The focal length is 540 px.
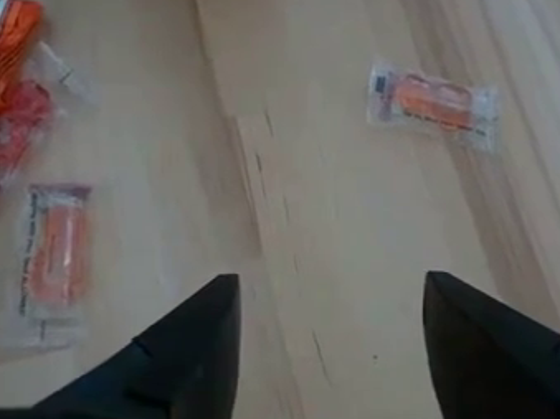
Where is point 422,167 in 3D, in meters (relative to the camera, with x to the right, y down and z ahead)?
(0.074, -0.022, 0.282)

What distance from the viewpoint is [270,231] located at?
0.261m

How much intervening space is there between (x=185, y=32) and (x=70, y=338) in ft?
0.533

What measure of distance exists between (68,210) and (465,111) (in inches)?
8.30

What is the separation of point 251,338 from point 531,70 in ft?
0.719

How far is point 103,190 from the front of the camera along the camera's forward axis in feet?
0.827

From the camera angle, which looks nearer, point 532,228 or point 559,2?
point 532,228

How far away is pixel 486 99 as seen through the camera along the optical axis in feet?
0.979

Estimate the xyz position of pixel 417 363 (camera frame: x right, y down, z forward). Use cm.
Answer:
(6.5, 7.3, 25.7)

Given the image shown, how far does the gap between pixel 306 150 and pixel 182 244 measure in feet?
0.257

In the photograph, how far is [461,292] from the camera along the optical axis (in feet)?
0.311

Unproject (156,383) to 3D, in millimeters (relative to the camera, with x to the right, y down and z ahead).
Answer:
(-15, 21, 64)

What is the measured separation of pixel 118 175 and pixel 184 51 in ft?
0.245

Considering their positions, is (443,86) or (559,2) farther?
(559,2)

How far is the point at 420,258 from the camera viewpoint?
0.270 metres

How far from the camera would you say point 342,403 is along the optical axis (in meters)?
0.246

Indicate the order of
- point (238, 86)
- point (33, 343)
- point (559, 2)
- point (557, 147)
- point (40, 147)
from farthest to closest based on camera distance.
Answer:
point (559, 2), point (557, 147), point (238, 86), point (40, 147), point (33, 343)

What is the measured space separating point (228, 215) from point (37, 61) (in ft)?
0.401

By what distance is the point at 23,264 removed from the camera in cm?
23.6

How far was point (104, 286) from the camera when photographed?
0.792ft

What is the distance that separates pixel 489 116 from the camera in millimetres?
297

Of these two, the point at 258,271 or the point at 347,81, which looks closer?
the point at 258,271

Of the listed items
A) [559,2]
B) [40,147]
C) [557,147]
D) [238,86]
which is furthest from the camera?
[559,2]
